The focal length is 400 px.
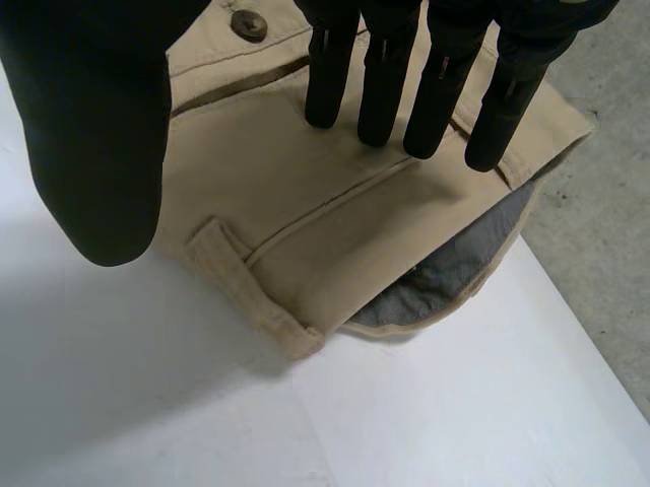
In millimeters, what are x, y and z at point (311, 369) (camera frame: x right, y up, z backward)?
(-4, -56, -172)

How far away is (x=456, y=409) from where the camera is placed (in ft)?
0.755

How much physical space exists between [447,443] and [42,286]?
0.197 metres

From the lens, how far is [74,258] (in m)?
0.129

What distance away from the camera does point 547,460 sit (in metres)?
0.272

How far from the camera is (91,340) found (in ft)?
0.391

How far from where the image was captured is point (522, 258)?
0.529 metres

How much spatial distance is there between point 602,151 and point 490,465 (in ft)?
1.606

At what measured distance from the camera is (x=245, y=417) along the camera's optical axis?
139 millimetres

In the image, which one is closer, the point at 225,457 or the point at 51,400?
the point at 51,400

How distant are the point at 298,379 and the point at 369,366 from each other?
1.90 inches

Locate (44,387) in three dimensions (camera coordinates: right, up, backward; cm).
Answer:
(-7.4, -3.9, -10.5)

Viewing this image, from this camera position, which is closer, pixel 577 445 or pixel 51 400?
pixel 51 400

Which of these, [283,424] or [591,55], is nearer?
[283,424]

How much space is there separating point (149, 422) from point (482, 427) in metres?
0.200

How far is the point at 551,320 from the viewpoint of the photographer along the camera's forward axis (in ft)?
1.533

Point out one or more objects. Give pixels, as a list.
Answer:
- waistband (306, 224)

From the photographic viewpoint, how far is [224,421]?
0.134m
